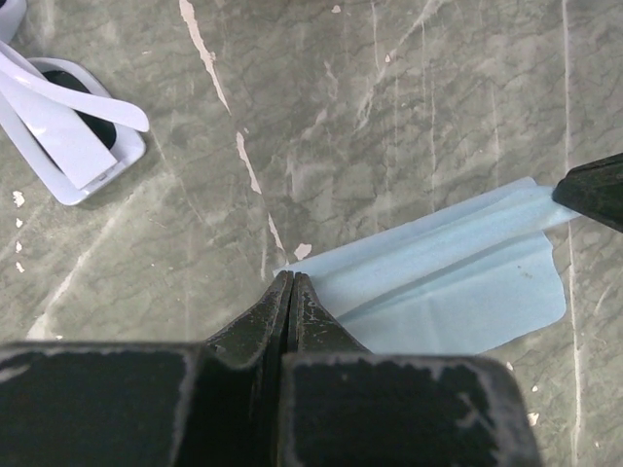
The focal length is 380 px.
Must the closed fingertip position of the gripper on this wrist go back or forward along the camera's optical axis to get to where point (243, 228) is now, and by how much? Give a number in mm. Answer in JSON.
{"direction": "forward", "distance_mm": 29}

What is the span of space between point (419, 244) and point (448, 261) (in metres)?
0.015

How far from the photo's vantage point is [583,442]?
0.190 metres

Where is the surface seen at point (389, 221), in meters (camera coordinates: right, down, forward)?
(0.039, -0.007, 0.186)

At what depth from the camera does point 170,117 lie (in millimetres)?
177

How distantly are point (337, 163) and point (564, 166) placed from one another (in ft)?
0.396

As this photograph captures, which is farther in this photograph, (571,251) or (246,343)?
(571,251)

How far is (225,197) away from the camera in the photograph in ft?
0.584

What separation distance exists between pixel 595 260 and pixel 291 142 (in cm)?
16.9

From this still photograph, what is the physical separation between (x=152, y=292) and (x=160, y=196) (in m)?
0.044

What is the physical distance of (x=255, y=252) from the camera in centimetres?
17.8

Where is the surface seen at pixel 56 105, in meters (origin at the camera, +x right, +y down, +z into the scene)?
(-0.100, -0.052, 0.149)

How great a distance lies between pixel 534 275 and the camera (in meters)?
0.191

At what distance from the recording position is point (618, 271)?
7.79 inches

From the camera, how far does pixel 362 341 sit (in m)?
0.181

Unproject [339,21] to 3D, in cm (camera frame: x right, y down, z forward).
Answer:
(1.4, -10.7, 18.9)

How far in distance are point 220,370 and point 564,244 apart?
0.210m

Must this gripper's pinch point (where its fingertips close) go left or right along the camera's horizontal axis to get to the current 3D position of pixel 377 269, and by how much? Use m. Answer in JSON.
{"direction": "right", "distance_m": 0.026}

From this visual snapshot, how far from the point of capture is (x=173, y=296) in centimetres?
17.3

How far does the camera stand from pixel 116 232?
0.172 metres

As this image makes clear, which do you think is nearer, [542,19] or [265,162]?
[265,162]

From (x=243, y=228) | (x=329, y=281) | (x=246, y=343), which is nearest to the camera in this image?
(x=246, y=343)

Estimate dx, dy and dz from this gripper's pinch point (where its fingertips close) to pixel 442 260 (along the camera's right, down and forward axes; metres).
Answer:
(0.055, -0.008, 0.013)

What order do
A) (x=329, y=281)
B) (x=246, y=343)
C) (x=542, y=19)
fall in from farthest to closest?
1. (x=542, y=19)
2. (x=329, y=281)
3. (x=246, y=343)

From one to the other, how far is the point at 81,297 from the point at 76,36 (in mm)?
120

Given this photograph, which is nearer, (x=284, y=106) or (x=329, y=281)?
(x=329, y=281)

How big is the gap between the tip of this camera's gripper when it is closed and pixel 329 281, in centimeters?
1.1
